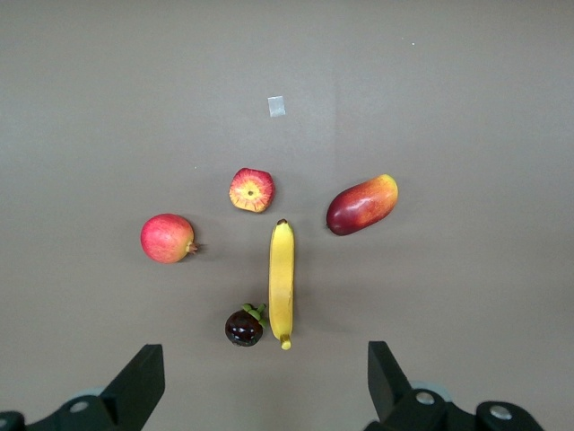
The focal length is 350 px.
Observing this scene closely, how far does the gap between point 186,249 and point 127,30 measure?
351 mm

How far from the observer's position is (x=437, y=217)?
56.4 cm

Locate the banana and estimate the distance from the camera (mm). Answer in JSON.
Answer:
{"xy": [282, 281], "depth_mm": 548}

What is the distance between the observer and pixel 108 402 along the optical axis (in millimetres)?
113

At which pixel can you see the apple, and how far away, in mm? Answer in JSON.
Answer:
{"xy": [251, 190], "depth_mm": 506}

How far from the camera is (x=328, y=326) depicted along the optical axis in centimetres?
59.7

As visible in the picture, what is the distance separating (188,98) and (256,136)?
4.84 inches

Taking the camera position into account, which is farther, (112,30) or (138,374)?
(112,30)

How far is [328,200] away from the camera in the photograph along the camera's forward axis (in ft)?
1.853

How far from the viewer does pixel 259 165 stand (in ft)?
1.837

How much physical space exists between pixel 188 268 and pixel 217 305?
8.1cm

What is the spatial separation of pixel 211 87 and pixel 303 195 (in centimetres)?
22.3

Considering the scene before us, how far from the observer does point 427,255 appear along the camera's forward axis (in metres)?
0.573

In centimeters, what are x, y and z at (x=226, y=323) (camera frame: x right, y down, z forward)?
(-10.3, 16.9, 56.2)

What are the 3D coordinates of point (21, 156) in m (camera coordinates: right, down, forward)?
(-0.444, -0.103, 0.568)

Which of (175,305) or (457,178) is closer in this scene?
(457,178)

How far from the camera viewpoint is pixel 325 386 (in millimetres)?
613

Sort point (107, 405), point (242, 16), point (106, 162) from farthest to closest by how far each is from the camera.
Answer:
point (106, 162) > point (242, 16) > point (107, 405)

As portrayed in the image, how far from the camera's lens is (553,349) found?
0.591 metres
